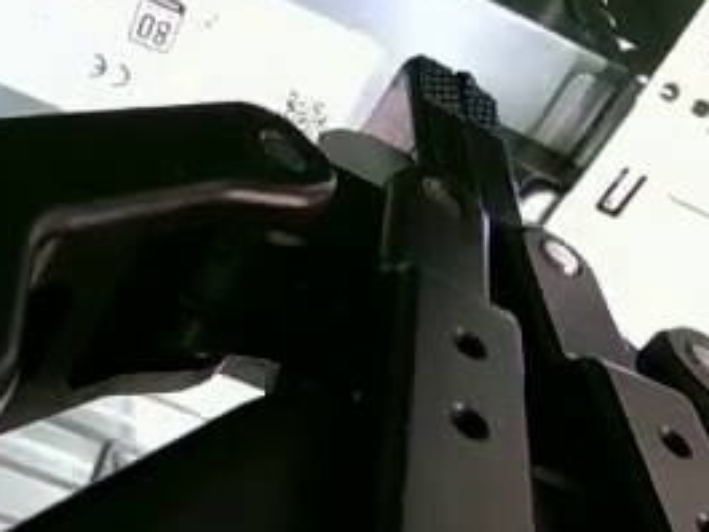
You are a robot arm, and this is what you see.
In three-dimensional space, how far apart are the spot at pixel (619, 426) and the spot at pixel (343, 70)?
The straight-line distance between the spot at pixel (619, 426) and the spot at pixel (343, 70) is 5.1 in.
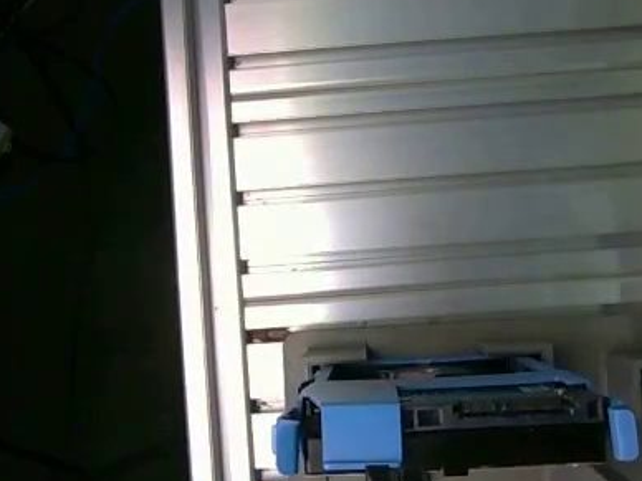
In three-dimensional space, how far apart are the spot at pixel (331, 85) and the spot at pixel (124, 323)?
The straight-line distance between the spot at pixel (331, 85) and the spot at pixel (124, 323) is 37.6 in.
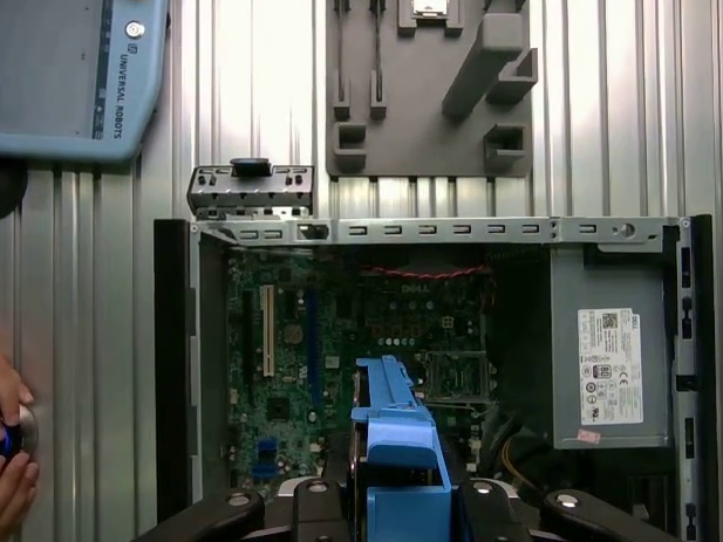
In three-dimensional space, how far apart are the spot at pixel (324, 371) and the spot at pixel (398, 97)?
The straight-line distance between the spot at pixel (324, 371) and the spot at pixel (398, 97) is 11.1 in.
